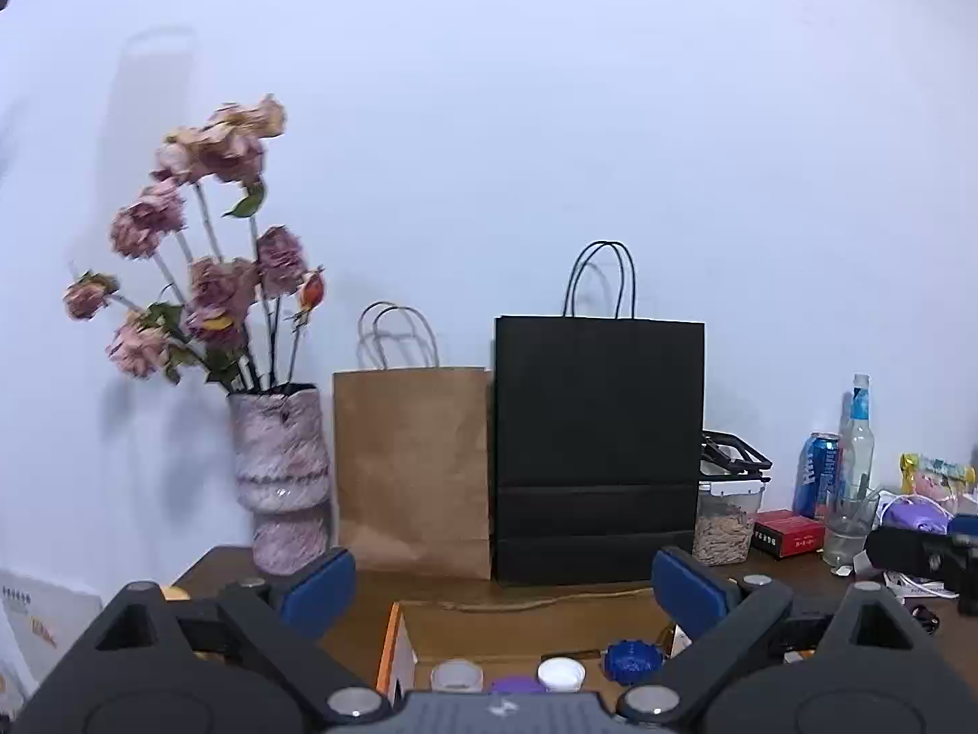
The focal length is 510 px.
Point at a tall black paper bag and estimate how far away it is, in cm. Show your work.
Location: (596, 450)
Opposite edges: (594, 583), (597, 317)
Apparent size = sqrt((597 - 594)^2 + (583 - 317)^2) = 266 px
Real size: about 32.9 cm
Distance from the camera = focal length * real size / apparent size = 510 * 32.9 / 266 = 63.1 cm
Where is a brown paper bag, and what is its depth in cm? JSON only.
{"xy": [410, 470], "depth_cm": 63.5}
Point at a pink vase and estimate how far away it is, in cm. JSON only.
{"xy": [280, 477], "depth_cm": 57.4}
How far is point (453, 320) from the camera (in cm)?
66.7
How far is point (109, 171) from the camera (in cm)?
58.6
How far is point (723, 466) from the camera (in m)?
0.614
